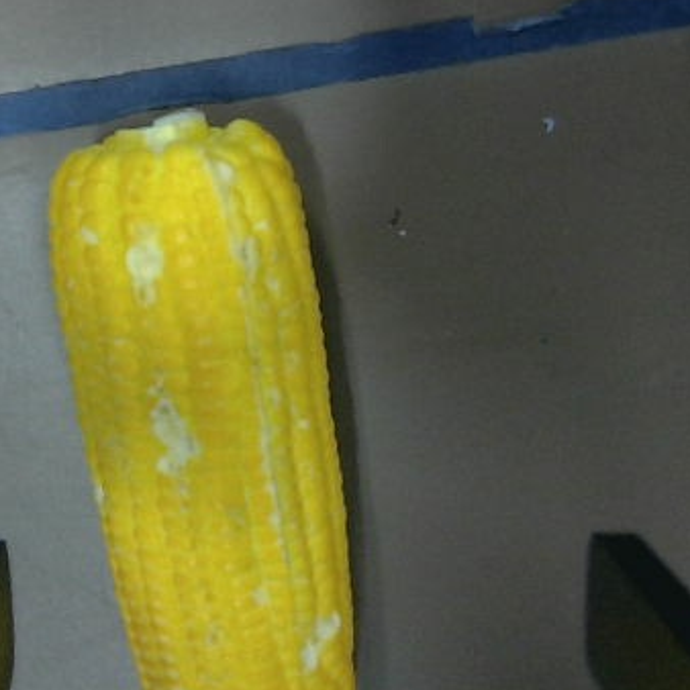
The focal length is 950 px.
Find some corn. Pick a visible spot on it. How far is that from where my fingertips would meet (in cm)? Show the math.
Where the fingertips would meet: at (291, 561), depth ≈ 16.0 cm
Corn: at (182, 264), depth ≈ 16.5 cm
Forward = object depth − fingertip depth = 16.5 − 16.0 = 0.5 cm
Right of the fingertips ≈ -1.9 cm
Down from the fingertips ≈ -5.0 cm
Distance = √(forward² + right² + down²) = √(0.5² + (-1.9)² + (-5.0)²) = 5.4 cm
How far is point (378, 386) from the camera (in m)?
0.216
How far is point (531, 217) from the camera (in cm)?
21.0
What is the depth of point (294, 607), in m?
0.180
